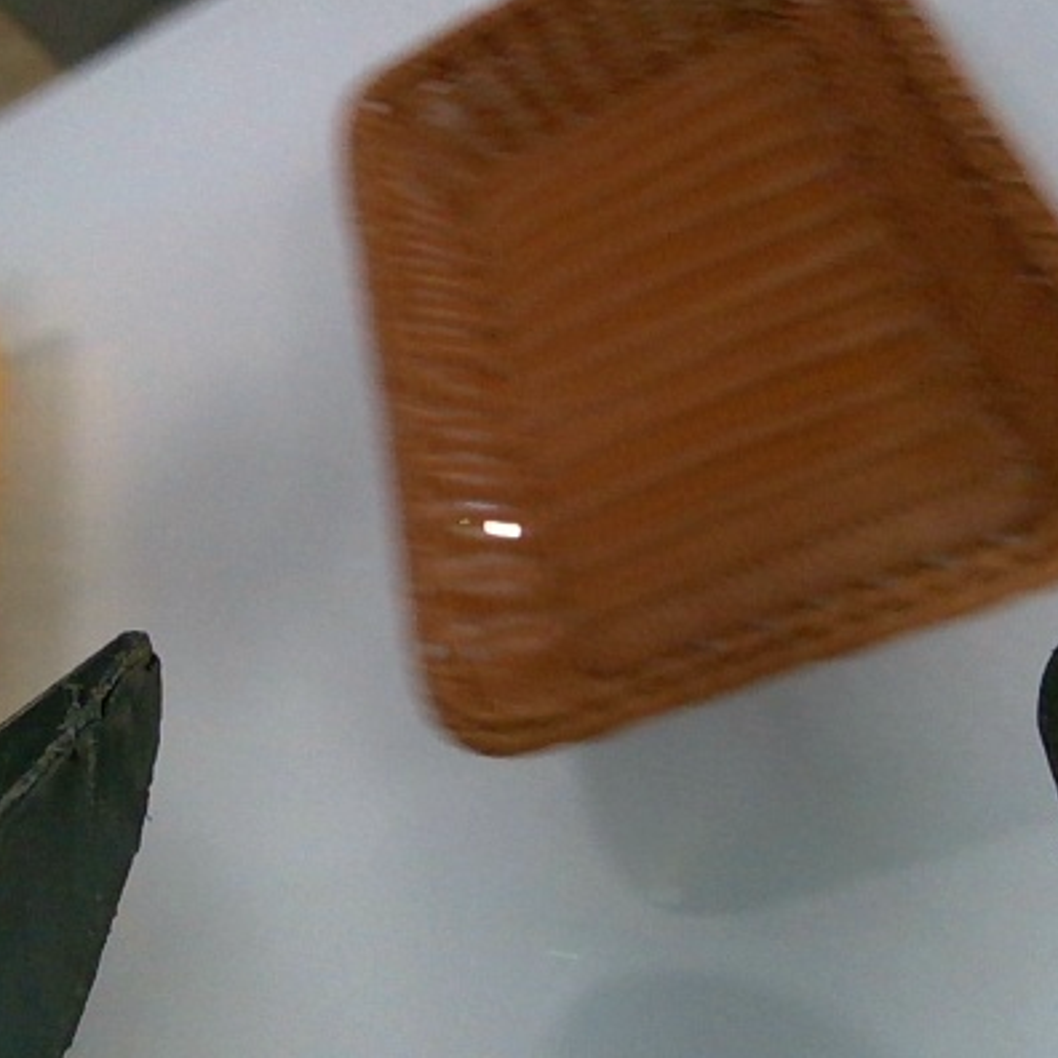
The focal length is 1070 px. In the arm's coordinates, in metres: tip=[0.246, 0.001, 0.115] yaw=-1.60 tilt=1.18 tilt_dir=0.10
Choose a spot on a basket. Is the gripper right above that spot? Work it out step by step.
Basket: pixel (728, 337)
Where the gripper would land: (819, 1030)
Gap right in the image: about 0.005 m (as if seen from straight overhead; perspective puts the point's pixel left of the landing spot)
Gap up in the image: about 0.236 m
Image right, in the arm's axes = (cos(yaw), sin(yaw)) = (cos(-1.60), sin(-1.60)) = (-0.029, -1.000)
Image up, in the arm's axes = (-sin(yaw), cos(yaw)) = (1.000, -0.029)
Move = gap right * image right + gap up * image up = 0.005 * (-0.029, -1.000) + 0.236 * (1.000, -0.029) = (0.236, -0.012) m
Target = tip + move = (0.246, 0.001) + (0.236, -0.012) = (0.482, -0.011) m
Distance to move = sqrt(0.236^2 + (-0.012)^2) = 0.236 m
Lined up (within 0.02 m)? 0.236 >= 0.02, so no
